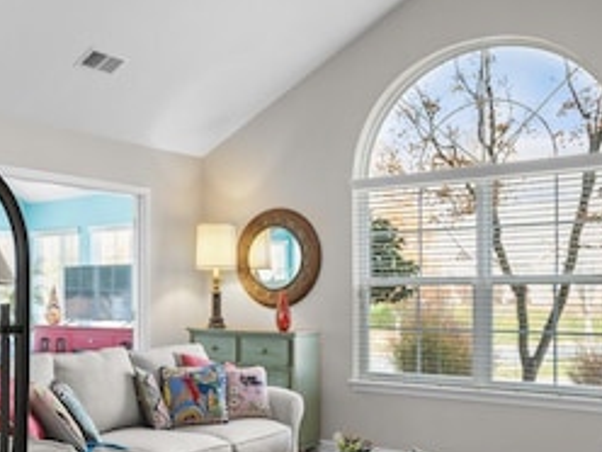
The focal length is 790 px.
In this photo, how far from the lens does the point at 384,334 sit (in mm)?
5684

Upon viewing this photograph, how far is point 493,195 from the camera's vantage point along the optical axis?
5406 millimetres

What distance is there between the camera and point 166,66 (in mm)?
5066

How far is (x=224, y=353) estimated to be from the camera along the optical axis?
570 cm

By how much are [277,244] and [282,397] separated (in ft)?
5.54

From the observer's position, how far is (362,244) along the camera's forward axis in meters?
5.77

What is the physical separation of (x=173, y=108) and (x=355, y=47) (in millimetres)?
1343

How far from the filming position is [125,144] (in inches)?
221

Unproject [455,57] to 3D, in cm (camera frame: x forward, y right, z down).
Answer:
(561, 95, -108)

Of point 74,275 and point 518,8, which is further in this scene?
point 74,275

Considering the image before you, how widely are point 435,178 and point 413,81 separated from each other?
2.31ft

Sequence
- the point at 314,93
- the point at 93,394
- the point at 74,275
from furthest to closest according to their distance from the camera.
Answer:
1. the point at 74,275
2. the point at 314,93
3. the point at 93,394

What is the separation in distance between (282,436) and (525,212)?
7.13 feet

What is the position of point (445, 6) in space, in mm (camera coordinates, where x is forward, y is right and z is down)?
(5555, 871, -1399)

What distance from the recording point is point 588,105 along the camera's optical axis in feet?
17.0

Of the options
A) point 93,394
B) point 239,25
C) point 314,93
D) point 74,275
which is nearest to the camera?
point 93,394

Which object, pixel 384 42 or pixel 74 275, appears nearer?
pixel 384 42

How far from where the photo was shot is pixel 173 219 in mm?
6070

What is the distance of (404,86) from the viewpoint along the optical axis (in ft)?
18.9

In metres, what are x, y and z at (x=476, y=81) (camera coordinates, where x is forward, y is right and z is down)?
(5.54, 1.07, -0.91)

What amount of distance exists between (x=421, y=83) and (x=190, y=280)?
7.20ft

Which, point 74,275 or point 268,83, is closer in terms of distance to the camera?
point 268,83

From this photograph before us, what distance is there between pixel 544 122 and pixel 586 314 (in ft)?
3.90
